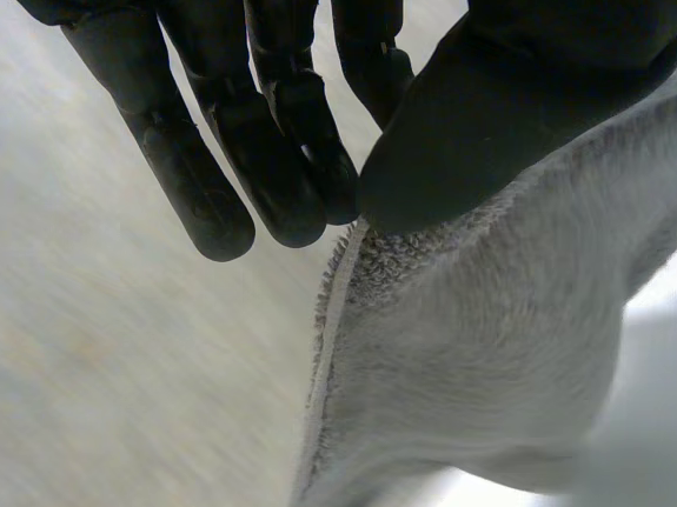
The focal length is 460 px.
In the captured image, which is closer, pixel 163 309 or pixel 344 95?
pixel 163 309

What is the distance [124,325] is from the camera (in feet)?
1.82

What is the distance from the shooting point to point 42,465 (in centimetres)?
49.6

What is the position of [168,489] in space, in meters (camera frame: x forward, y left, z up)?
(0.517, 0.189, -0.265)

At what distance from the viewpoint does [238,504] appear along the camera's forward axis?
20.82 inches

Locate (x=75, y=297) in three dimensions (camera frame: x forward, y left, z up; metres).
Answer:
(0.550, 0.311, -0.052)

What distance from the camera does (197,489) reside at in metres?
0.52

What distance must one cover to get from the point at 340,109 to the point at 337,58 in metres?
0.10

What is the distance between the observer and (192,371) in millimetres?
557

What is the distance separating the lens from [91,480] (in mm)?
502

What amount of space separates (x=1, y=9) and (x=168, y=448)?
619mm

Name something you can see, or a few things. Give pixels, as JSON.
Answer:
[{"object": "towel", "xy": [476, 355]}]

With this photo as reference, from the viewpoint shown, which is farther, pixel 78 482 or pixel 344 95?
pixel 344 95

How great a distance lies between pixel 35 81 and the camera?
2.002ft

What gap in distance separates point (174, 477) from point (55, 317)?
0.23 meters

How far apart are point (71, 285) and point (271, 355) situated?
25.3cm

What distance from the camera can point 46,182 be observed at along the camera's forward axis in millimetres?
578
